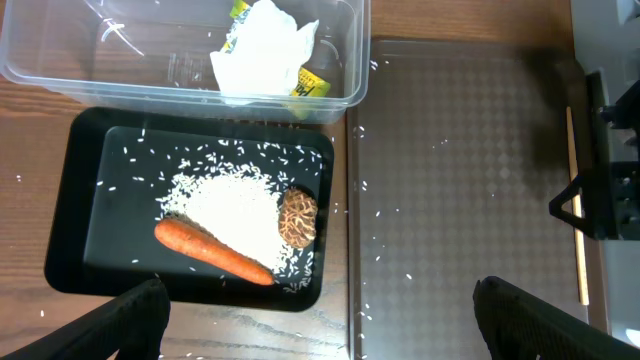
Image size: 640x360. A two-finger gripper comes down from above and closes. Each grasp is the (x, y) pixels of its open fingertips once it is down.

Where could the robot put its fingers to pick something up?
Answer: [[210, 272], [228, 233]]

